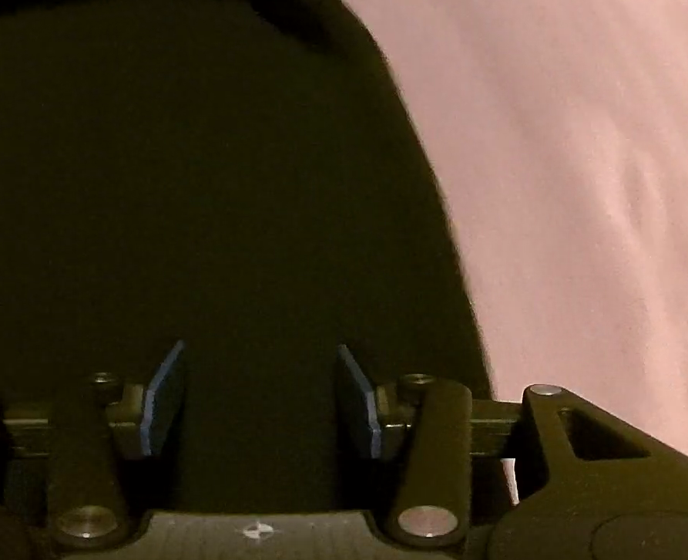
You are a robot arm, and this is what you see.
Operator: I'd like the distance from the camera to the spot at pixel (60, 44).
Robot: It's about 19 cm away.
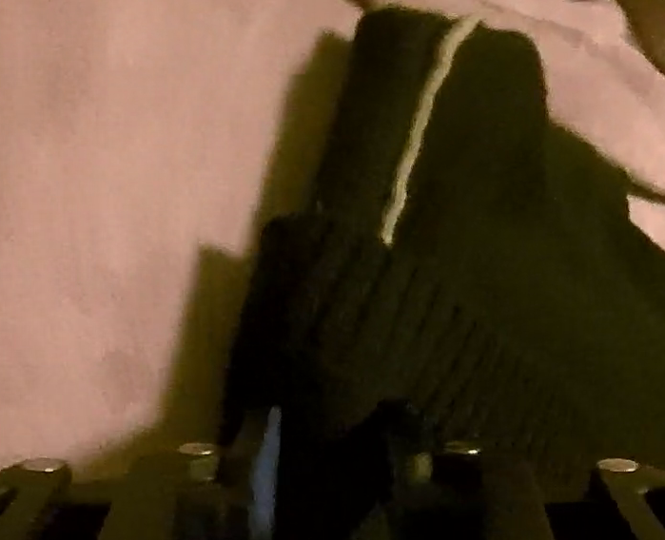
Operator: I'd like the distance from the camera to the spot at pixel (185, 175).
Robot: It's about 20 cm away.
